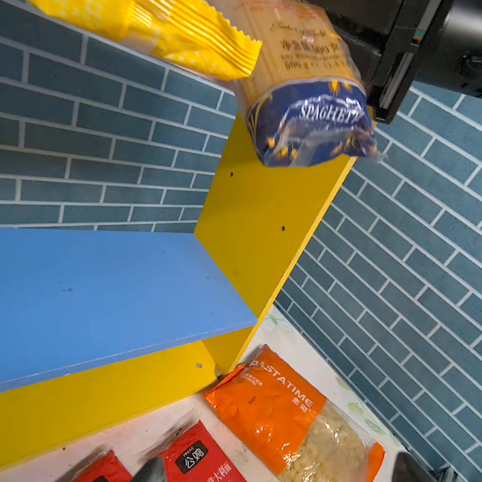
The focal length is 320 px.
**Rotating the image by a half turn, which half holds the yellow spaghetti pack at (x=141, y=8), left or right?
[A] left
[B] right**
B

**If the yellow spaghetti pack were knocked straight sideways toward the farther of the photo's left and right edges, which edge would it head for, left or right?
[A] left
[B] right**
B

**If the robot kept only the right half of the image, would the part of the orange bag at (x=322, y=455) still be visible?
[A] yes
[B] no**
A

